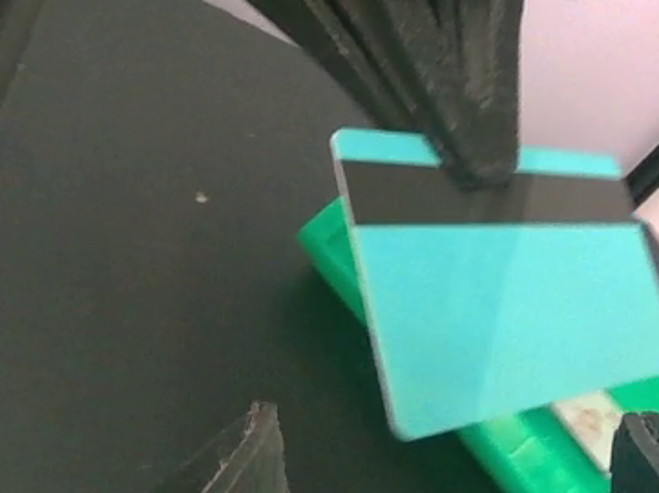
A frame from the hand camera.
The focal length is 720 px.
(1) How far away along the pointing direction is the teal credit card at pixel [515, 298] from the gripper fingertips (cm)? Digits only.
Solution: 4.4
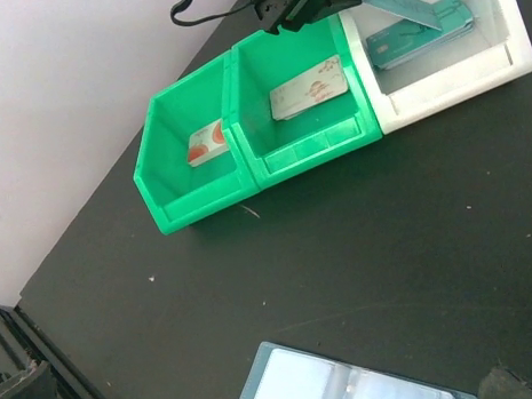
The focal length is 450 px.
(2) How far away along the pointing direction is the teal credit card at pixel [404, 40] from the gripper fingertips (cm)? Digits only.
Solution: 42.0
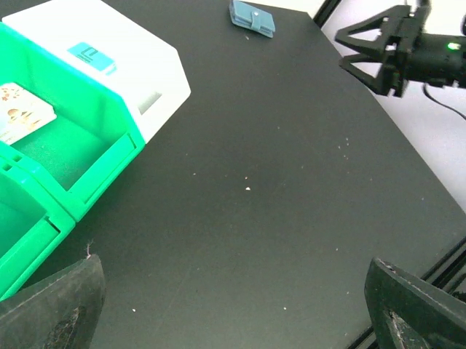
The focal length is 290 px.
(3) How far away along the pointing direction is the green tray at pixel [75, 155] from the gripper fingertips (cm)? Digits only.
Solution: 22.5
